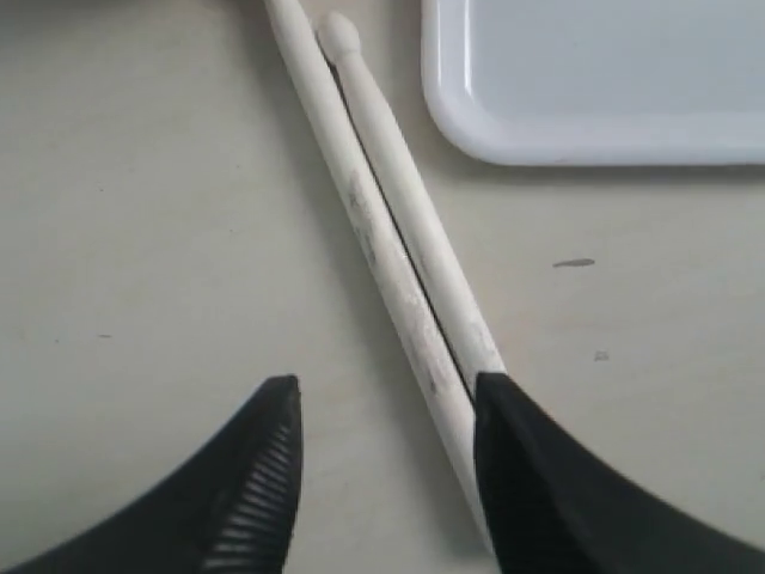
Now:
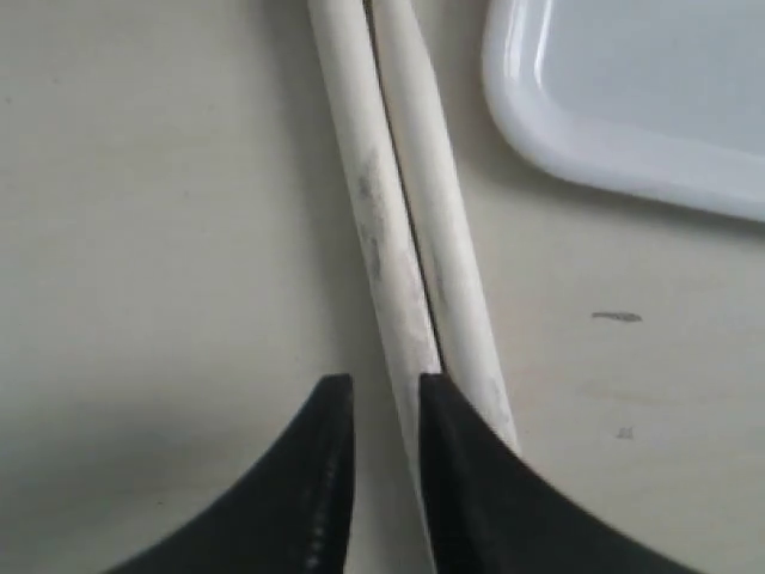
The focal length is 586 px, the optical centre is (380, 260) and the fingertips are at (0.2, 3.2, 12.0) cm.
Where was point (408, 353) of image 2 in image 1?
[407, 314]
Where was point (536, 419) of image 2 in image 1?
[523, 354]
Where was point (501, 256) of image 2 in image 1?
[467, 231]
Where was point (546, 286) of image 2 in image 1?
[510, 248]
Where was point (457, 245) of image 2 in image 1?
[429, 229]
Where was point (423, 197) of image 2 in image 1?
[397, 198]
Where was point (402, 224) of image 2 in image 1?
[385, 220]
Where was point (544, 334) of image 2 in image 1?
[515, 285]
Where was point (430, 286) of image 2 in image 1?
[415, 262]
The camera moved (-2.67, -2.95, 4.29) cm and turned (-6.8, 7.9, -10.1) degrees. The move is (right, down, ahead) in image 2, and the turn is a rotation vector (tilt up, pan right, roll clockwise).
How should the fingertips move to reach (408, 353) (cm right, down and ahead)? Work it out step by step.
In image 1: (407, 314)
Lens distortion: small
Without the rotation = (407, 314) rotated by (6.8, -7.9, 10.1) degrees = (323, 241)
Parallax in y = 241 - 353 = -112 px
Pixels from centre = 241 - 260 = -19 px
Depth = (focal length × move down - pixels from centre × move ahead) / parallax = (586 × (-2.95) - (-19) × 4.29) / (-112) = (-1728.7 - (-81.51)) / (-112) = -1647.19 / (-112) = 14.7 cm
Right of the camera = (x - centre x) × depth / focal length = (408 - 380) × 14.7 / 586 = 0.7 cm
Down from the camera = (y - centre y) × depth / focal length = (353 - 260) × 14.7 / 586 = 2.3 cm
From the fingertips = (right, down, depth) - fingertips = (0.7, 2.3, 14.7) - (0.2, 3.2, 12.0) = (0.5, -0.9, 2.7) cm
Between the fingers? no
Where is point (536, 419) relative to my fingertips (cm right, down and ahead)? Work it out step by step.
In image 1: (523, 354)
Lens distortion: small
Without the rotation = (523, 354) rotated by (6.8, -7.9, 10.1) degrees = (427, 298)
Parallax in y = 298 - 419 = -121 px
Pixels from centre = 298 - 260 = 38 px
Depth = (focal length × move down - pixels from centre × move ahead) / parallax = (586 × (-2.95) - 38 × 4.29) / (-121) = (-1728.7 - 163.02) / (-121) = -1891.72 / (-121) = 15.6 cm
Right of the camera = (x - centre x) × depth / focal length = (536 - 380) × 15.6 / 586 = 4.2 cm
Down from the camera = (y - centre y) × depth / focal length = (419 - 260) × 15.6 / 586 = 4.2 cm
From the fingertips = (right, down, depth) - fingertips = (4.2, 4.2, 15.6) - (0.2, 3.2, 12.0) = (4.0, 1.0, 3.6) cm
Between the fingers? no
